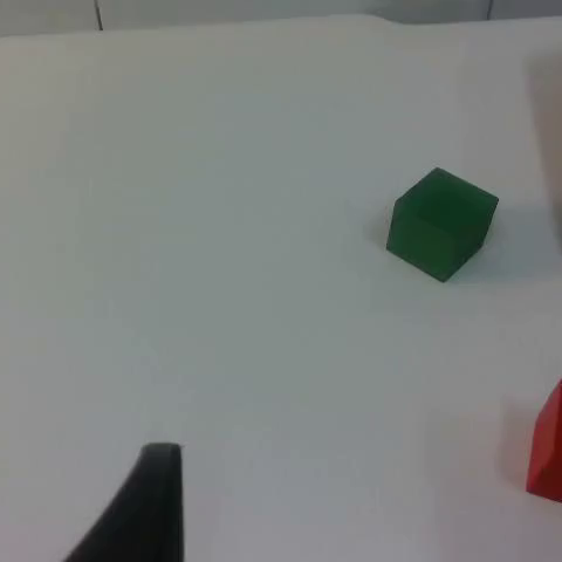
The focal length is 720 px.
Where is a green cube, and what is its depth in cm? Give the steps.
Pixel: (441, 224)
Edges: (416, 266), (462, 179)
Size in pixels = sqrt((462 - 416)**2 + (266 - 179)**2) = 98 px
Physical size ~ 6.7 cm
Distance = focal length * physical size / size in pixels = 720 * 6.7 / 98 = 49.2 cm
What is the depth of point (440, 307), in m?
0.499
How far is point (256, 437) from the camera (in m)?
0.443
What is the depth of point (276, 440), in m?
0.440
